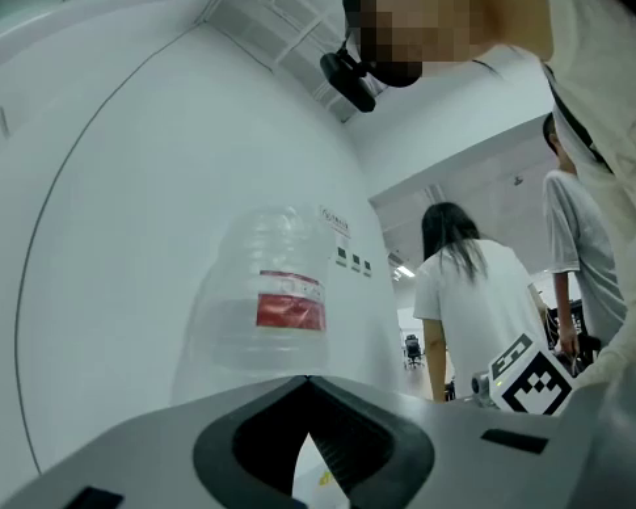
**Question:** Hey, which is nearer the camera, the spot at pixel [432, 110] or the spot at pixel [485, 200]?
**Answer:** spot at pixel [432, 110]

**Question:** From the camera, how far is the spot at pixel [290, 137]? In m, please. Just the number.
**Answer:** 1.05

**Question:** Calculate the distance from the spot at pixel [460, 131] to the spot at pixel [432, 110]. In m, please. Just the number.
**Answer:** 0.42

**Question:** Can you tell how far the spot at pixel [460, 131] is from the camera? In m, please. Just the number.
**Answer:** 1.28

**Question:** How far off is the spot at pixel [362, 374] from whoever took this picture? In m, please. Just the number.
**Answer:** 0.84

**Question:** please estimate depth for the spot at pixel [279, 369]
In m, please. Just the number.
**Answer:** 0.31

